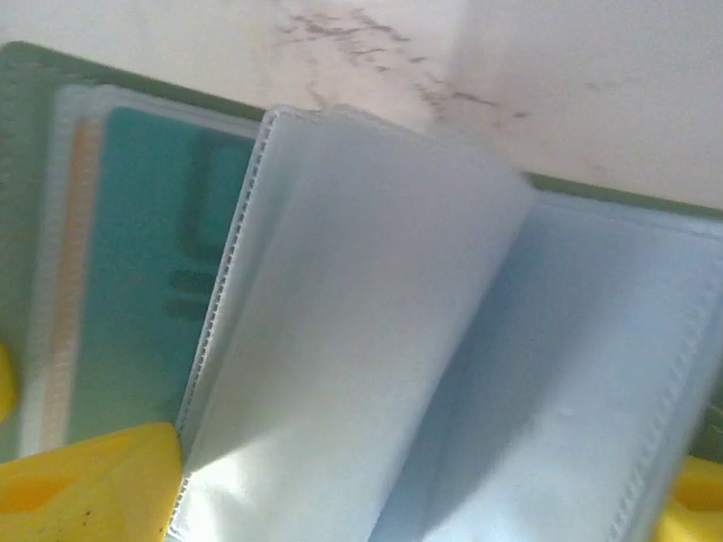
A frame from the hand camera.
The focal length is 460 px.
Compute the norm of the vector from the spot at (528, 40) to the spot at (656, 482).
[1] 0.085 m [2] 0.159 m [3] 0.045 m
1

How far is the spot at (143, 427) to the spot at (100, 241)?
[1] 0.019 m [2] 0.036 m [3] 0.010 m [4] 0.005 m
2

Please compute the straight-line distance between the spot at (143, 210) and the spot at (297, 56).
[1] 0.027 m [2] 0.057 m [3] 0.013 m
2

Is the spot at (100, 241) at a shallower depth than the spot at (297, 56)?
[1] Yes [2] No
1

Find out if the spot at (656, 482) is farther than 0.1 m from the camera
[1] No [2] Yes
1

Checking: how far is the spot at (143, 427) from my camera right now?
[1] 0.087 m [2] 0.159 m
1

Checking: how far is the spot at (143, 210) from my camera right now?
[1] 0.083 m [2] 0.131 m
1

